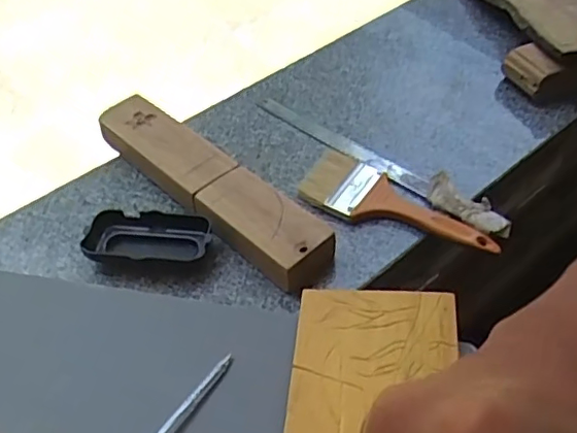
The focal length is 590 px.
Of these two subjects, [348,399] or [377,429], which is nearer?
[377,429]

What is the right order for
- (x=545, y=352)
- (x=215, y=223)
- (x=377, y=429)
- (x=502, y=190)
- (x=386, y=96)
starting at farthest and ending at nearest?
(x=386, y=96), (x=502, y=190), (x=215, y=223), (x=545, y=352), (x=377, y=429)

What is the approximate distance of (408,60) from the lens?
701mm

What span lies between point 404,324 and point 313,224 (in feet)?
0.388

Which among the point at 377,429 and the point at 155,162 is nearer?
the point at 377,429

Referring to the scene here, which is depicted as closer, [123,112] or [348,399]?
[348,399]

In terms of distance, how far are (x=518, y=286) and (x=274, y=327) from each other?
0.963 metres

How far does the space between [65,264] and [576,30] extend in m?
0.575

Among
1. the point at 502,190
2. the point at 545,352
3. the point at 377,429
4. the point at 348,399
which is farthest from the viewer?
the point at 502,190

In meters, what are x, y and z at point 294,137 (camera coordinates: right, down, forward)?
(0.006, -0.085, 0.630)

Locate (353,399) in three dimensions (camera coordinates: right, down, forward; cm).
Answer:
(4.3, 11.9, 38.3)

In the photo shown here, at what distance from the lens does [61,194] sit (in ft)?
1.937

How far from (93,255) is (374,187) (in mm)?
261

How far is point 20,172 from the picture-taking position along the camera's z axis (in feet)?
6.822

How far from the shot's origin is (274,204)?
0.513 meters

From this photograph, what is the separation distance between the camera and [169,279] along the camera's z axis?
504 mm

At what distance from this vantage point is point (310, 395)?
0.390m

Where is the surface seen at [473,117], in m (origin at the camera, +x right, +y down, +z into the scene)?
(0.199, -0.107, 0.630)

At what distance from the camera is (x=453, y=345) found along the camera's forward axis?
40.9 centimetres

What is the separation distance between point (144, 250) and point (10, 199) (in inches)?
70.31

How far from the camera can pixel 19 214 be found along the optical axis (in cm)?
57.3

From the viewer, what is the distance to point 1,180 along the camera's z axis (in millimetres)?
2116

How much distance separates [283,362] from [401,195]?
0.205 m
